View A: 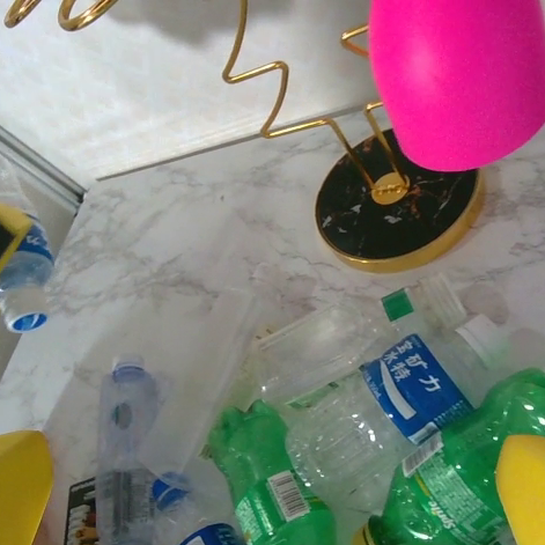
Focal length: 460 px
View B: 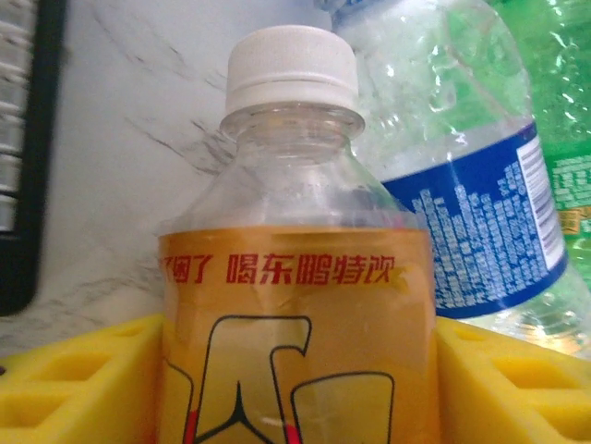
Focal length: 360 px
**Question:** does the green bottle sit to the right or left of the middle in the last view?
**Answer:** right

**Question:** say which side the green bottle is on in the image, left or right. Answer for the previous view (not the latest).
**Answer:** right

